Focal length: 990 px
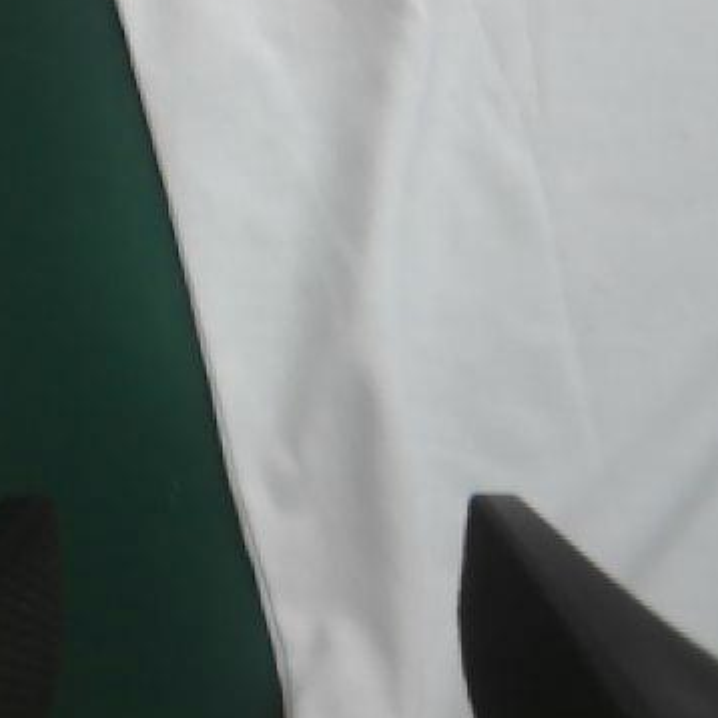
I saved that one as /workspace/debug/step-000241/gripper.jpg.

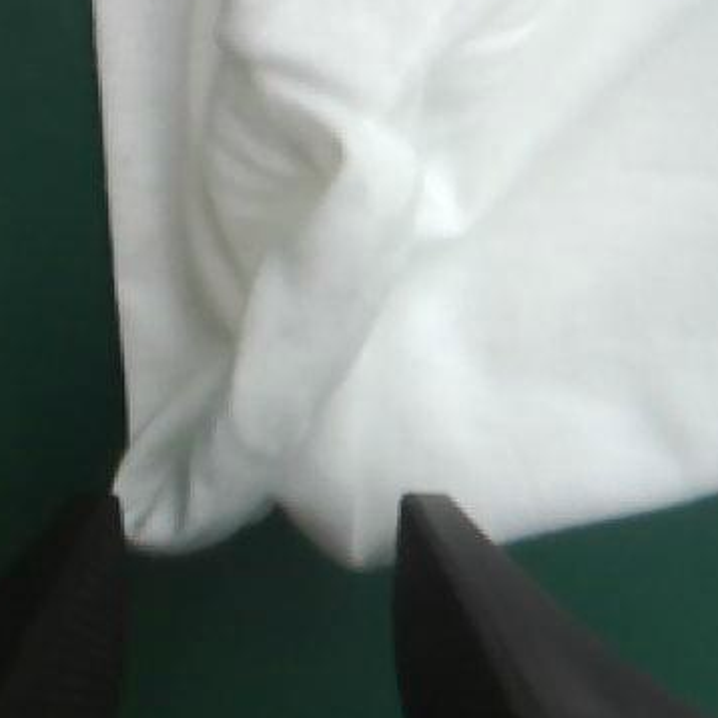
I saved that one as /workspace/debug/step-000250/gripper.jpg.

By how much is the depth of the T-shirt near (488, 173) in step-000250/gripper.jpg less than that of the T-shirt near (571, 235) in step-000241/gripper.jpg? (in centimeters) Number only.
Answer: 17.1
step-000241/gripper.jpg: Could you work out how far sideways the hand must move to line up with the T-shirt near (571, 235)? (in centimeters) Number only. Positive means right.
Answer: 9.7
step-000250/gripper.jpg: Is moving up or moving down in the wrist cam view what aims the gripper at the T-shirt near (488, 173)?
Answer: up
